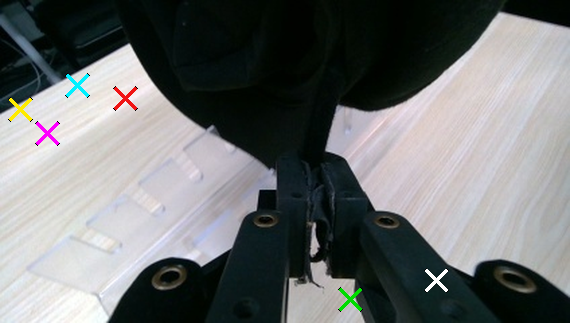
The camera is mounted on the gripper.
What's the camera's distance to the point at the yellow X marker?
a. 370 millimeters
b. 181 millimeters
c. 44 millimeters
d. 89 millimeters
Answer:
a
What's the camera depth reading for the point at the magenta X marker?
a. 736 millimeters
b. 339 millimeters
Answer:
b
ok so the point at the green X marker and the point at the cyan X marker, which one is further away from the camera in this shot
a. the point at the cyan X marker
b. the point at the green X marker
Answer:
a
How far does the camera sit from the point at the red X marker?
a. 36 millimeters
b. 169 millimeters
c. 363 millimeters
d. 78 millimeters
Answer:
c
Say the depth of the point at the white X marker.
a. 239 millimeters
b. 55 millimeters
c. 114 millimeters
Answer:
b
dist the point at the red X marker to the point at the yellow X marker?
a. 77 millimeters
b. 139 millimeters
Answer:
b
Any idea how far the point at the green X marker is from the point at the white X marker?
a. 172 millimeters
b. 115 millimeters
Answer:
a
